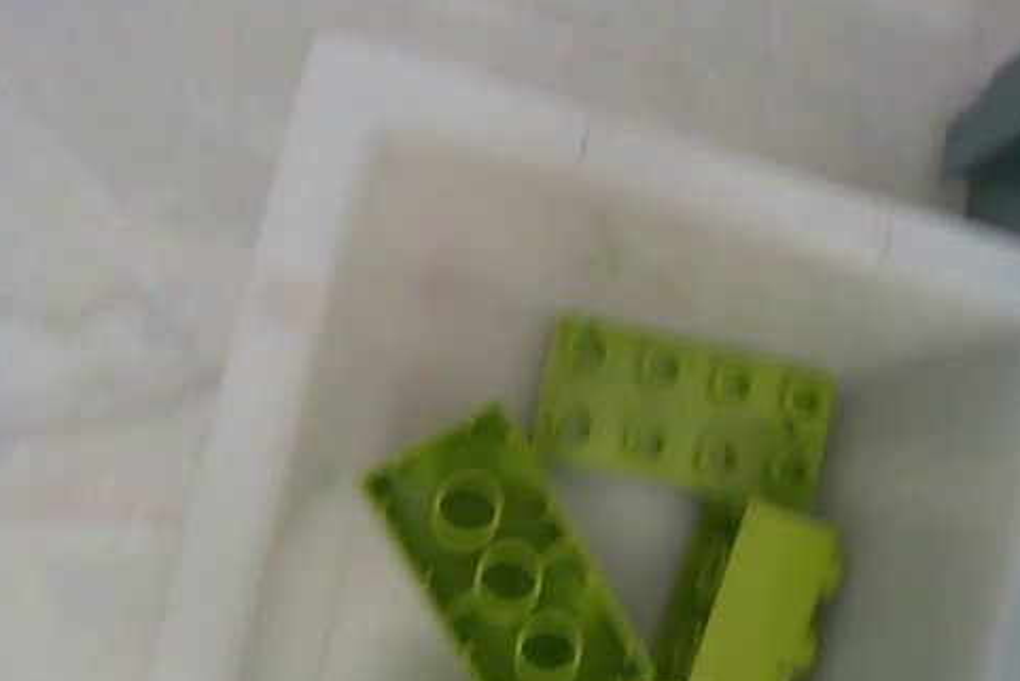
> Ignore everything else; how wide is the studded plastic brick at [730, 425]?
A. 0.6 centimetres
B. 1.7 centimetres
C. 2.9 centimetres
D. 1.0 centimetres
C. 2.9 centimetres
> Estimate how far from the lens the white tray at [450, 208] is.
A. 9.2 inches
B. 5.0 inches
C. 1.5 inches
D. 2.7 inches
B. 5.0 inches
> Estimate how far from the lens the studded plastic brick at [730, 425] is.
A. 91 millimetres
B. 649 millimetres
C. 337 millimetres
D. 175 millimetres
D. 175 millimetres
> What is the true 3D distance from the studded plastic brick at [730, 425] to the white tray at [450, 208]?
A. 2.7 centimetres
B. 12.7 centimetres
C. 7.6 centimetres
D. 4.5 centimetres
C. 7.6 centimetres
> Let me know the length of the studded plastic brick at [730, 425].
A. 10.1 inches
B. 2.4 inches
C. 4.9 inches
B. 2.4 inches
